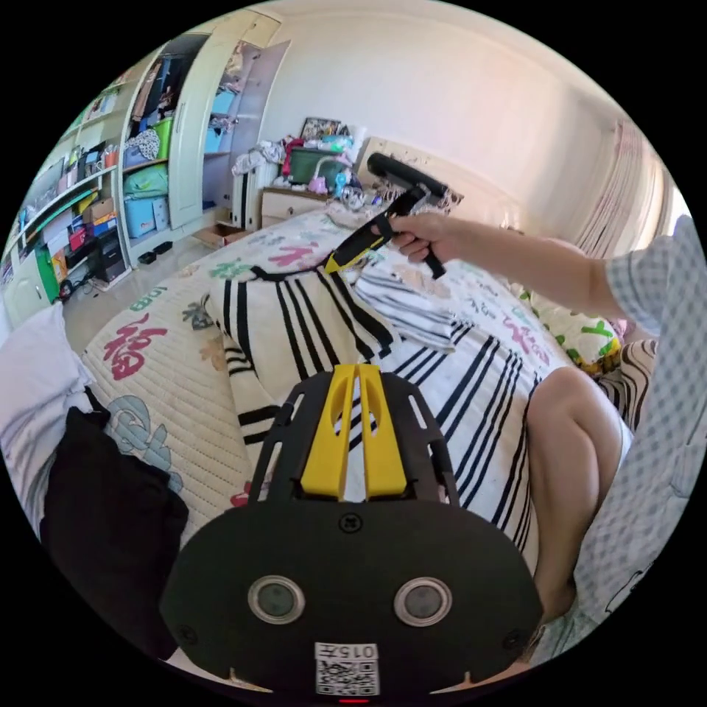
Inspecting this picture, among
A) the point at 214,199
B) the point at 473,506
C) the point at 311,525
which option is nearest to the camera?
the point at 311,525

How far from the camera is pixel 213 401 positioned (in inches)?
7.22

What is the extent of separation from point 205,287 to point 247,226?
142.5 cm

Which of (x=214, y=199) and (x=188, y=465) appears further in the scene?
(x=214, y=199)

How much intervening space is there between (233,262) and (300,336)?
0.951 ft

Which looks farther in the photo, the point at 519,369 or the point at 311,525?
the point at 519,369

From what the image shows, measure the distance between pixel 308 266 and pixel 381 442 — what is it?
43.3cm

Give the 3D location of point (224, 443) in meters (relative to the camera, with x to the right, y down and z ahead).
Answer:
(-0.125, 0.079, 0.163)

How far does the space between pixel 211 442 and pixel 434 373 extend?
0.945ft

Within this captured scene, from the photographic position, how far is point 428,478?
6.1 cm

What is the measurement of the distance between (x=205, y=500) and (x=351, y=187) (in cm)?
158.2

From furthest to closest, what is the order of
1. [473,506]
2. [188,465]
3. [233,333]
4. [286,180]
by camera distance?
[286,180] → [233,333] → [473,506] → [188,465]

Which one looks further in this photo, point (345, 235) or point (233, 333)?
point (345, 235)

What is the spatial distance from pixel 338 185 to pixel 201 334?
140.1 cm

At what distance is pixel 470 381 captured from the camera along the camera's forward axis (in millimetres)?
295

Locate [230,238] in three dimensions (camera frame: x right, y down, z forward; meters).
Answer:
(-0.862, -0.836, 1.114)

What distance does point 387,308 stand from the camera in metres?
0.356

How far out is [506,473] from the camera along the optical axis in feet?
0.680

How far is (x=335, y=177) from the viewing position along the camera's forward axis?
1.045 metres

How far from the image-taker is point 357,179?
113.3cm

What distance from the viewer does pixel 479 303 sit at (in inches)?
21.40

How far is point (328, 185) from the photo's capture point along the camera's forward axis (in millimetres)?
1093

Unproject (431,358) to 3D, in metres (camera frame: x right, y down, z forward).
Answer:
(0.116, -0.003, 0.306)
